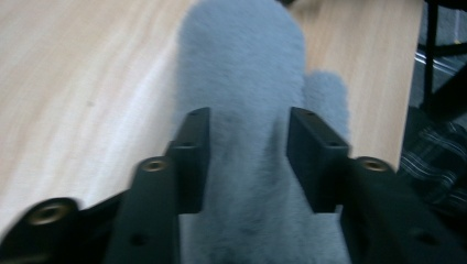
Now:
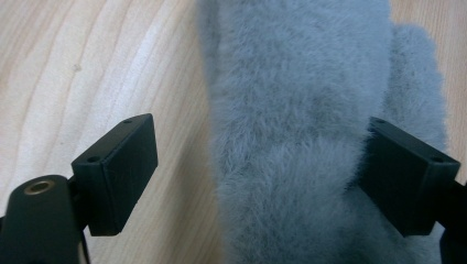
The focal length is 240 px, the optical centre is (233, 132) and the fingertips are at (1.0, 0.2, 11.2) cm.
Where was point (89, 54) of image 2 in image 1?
[101, 94]
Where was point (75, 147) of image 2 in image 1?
[83, 162]
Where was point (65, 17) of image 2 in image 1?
[86, 67]
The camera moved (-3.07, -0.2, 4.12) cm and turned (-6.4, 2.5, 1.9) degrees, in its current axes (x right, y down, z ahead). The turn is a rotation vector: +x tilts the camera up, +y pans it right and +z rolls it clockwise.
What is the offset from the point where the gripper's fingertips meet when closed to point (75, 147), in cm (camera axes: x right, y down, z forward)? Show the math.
Match in image 1: (83, 162)
Lens distortion: small
With the camera's turn undone = (83, 162) rotated by (6.4, -2.5, -1.9) degrees = (70, 141)
Shift in y = 141 − 147 = -6 px, too small to triangulate
Estimated depth ≈ 11.8 cm
Right of the camera = (x − centre x) × depth ÷ focal length = (75 − 233) × 11.8 ÷ 240 = -7.8 cm
Down from the camera = (y − centre y) × depth ÷ focal length = (147 − 132) × 11.8 ÷ 240 = 0.7 cm
From the fingertips = (right, down, depth) − fingertips = (-7.8, 0.7, 11.8) − (1.0, 0.2, 11.2) = (-8.8, 0.5, 0.6) cm
Between the fingers? no
